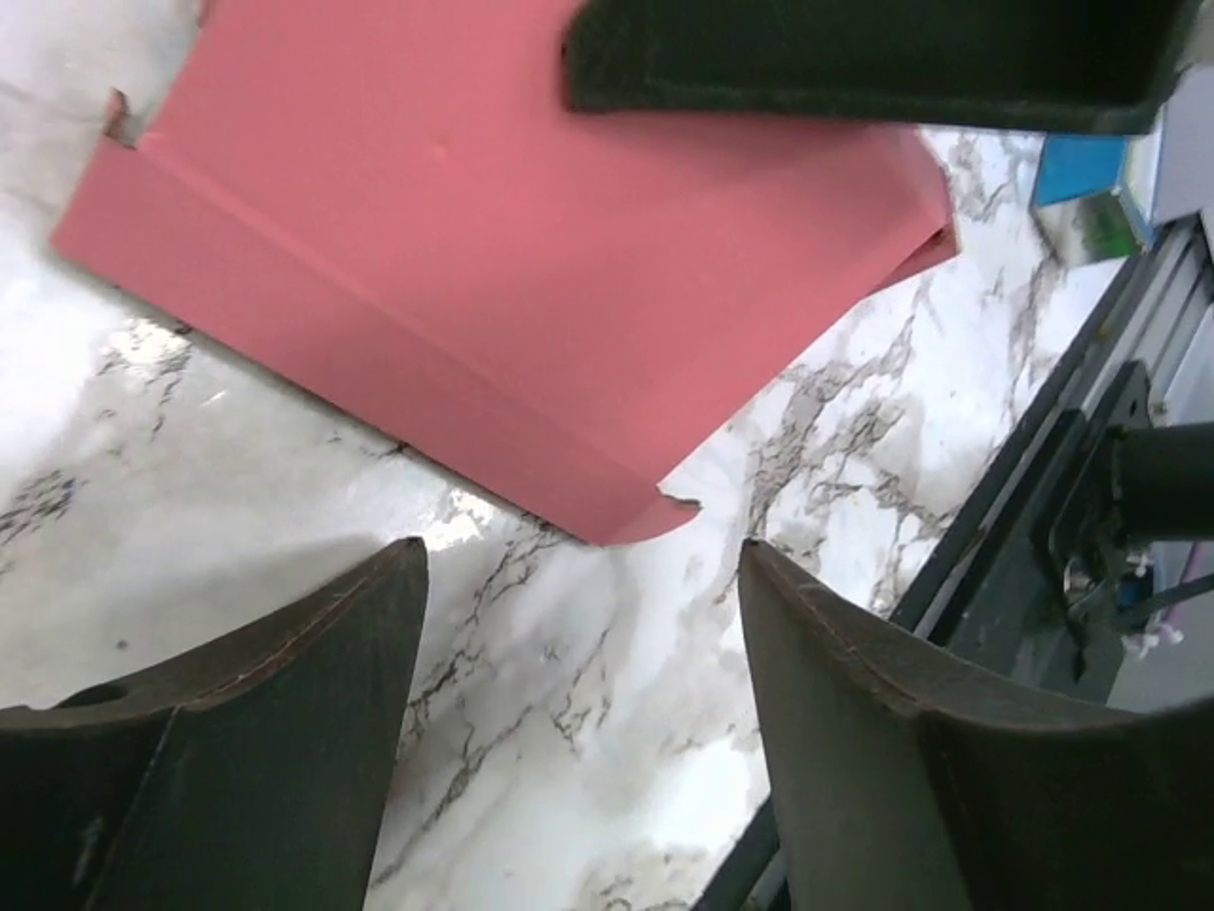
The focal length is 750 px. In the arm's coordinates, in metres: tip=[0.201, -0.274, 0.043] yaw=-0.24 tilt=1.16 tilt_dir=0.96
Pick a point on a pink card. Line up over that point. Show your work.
Pink card: at (541, 293)
Where the gripper would land: (504, 561)
Error right in the image: about -0.019 m, ignoring height (the point only appears right of the landing spot because of the viewpoint)
Error up in the image: about 0.047 m
Image right, in the arm's axes = (cos(yaw), sin(yaw)) = (cos(-0.24), sin(-0.24)) = (0.971, -0.238)
Image up, in the arm's axes = (-sin(yaw), cos(yaw)) = (0.238, 0.971)
Move = error right * image right + error up * image up = -0.019 * (0.971, -0.238) + 0.047 * (0.238, 0.971) = (-0.007, 0.050) m
Target = tip + move = (0.201, -0.274) + (-0.007, 0.050) = (0.194, -0.224) m
Length of the move = sqrt((-0.007)^2 + 0.050^2) = 0.050 m
Lined up to begin with (within 0.02 m)? 0.050 >= 0.02, so no
